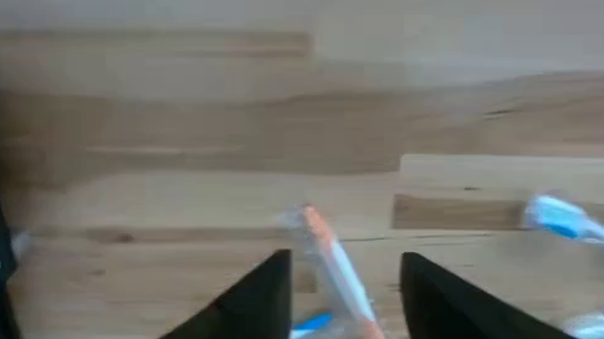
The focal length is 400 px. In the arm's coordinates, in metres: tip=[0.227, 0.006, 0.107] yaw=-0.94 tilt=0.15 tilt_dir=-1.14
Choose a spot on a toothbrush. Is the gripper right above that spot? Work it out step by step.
Toothbrush: at (554, 215)
Where the gripper would land: (297, 162)
Error right in the picture ≈ 0.139 m
Error up in the picture ≈ -0.030 m
Picture right, in the arm's axes = (cos(yaw), sin(yaw)) = (cos(-0.94), sin(-0.94)) = (0.590, -0.808)
Picture up, in the arm's axes = (-sin(yaw), cos(yaw)) = (0.808, 0.590)
Move = error right * picture right + error up * picture up = 0.139 * (0.590, -0.808) + (-0.030) * (0.808, 0.590) = (0.058, -0.130) m
Target = tip + move = (0.227, 0.006) + (0.058, -0.130) = (0.285, -0.124) m
Length of the move = sqrt(0.058^2 + (-0.130)^2) = 0.142 m
Lined up (within 0.02 m)? 0.142 >= 0.02, so no
